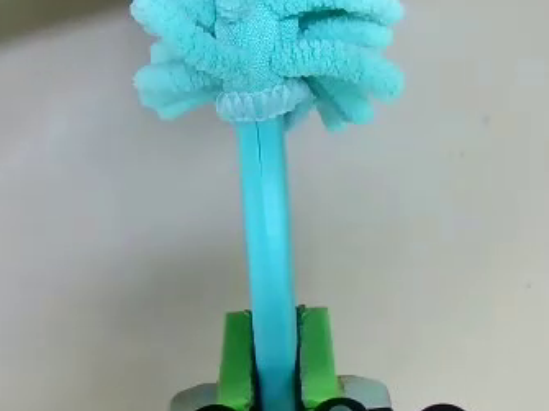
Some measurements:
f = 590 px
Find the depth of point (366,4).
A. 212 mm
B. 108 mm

B.

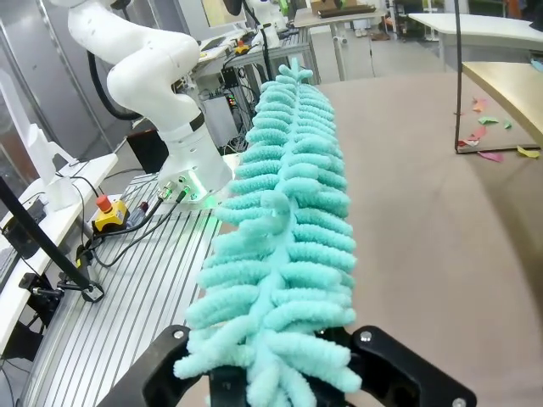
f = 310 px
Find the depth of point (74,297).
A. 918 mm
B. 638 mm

B.

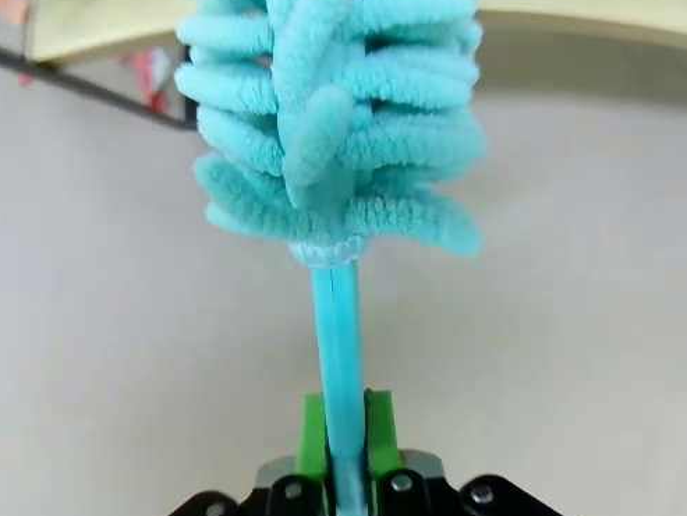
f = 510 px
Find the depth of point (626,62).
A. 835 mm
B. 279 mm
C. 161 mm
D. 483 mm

B.

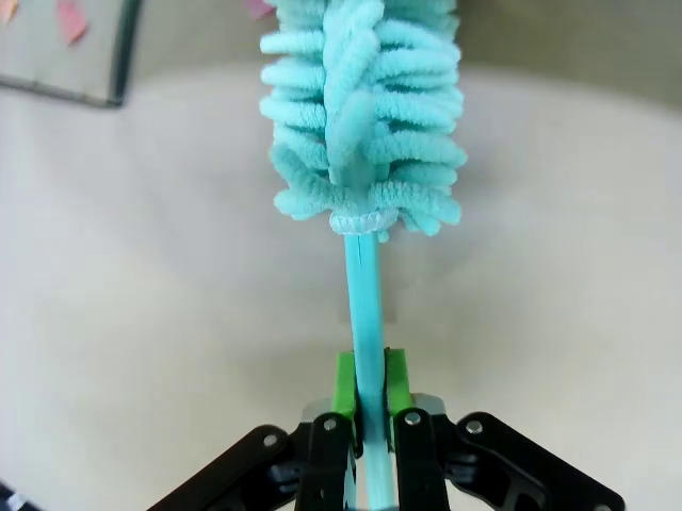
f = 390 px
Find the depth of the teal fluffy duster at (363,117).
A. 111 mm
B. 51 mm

A.

